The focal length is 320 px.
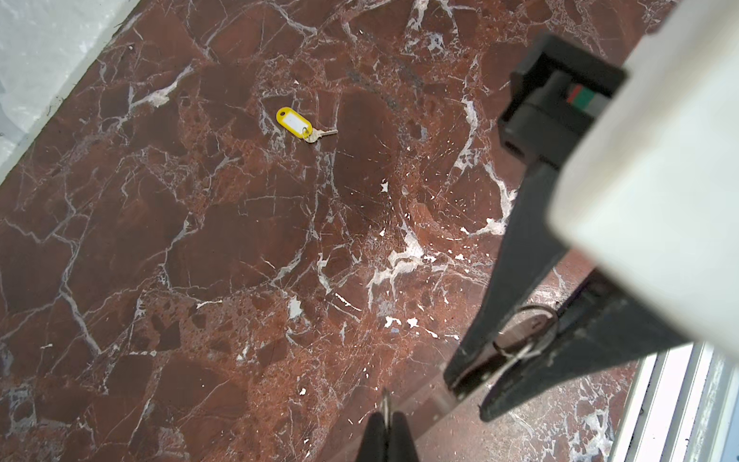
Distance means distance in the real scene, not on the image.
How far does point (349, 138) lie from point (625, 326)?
0.341 meters

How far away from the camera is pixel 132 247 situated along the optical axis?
1.211 ft

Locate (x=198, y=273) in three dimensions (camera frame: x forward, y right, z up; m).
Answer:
(0.356, -0.183, -0.044)

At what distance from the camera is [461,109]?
382 millimetres

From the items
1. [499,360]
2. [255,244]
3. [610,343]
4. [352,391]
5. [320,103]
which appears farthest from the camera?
[320,103]

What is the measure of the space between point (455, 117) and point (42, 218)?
18.99 inches

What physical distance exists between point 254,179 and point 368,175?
0.131 metres

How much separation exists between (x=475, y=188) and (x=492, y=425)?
23.0cm

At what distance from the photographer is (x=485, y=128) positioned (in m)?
0.374

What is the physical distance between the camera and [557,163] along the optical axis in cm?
8.5

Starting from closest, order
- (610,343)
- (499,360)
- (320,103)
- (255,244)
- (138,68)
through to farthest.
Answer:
(610,343) < (499,360) < (255,244) < (320,103) < (138,68)

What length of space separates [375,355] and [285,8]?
417mm

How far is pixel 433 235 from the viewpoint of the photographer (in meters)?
0.348

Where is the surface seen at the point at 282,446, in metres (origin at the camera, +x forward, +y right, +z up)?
(0.308, -0.084, -0.196)

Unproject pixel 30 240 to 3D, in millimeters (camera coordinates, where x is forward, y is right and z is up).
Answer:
(379, -374, -12)

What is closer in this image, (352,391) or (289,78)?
(352,391)

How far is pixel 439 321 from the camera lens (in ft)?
1.067

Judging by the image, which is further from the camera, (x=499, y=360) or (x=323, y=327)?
(x=323, y=327)

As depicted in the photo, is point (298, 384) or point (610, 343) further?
point (298, 384)

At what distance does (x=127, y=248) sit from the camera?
36.9 centimetres

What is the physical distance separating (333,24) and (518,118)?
40.4 centimetres

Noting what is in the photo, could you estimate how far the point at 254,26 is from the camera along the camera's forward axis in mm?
430

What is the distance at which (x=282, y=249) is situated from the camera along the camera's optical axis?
35.6 centimetres
